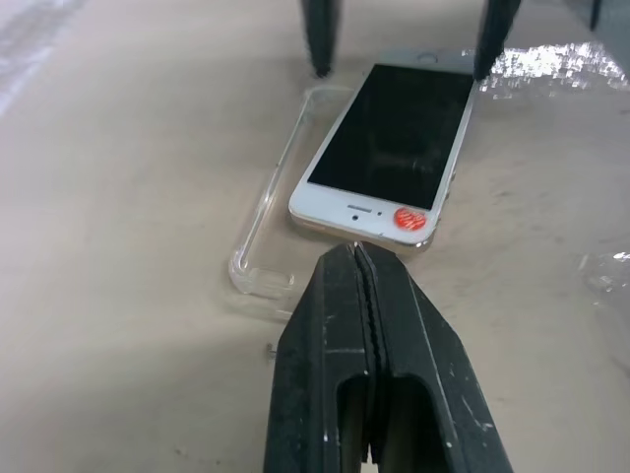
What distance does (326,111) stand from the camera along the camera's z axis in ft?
0.638

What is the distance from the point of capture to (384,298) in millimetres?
69

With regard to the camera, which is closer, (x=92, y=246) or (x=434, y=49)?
(x=92, y=246)

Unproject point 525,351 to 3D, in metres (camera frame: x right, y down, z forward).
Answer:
(0.065, 0.036, 0.120)

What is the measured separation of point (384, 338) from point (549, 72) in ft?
0.664

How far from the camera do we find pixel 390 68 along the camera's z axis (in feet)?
0.634

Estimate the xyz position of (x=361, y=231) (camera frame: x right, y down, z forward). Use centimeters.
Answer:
(1.6, -0.2, 13.9)

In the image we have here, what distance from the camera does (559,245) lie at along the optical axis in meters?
0.141

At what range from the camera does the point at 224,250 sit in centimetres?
15.2

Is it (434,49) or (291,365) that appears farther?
(434,49)

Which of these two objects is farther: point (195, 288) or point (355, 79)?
point (355, 79)

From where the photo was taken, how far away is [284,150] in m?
0.181

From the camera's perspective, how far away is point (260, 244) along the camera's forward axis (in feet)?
0.500

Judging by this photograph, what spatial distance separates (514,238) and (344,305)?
4.07 inches

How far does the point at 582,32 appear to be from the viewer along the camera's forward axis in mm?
215

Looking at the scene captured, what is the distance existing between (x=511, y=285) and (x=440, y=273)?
0.94 inches
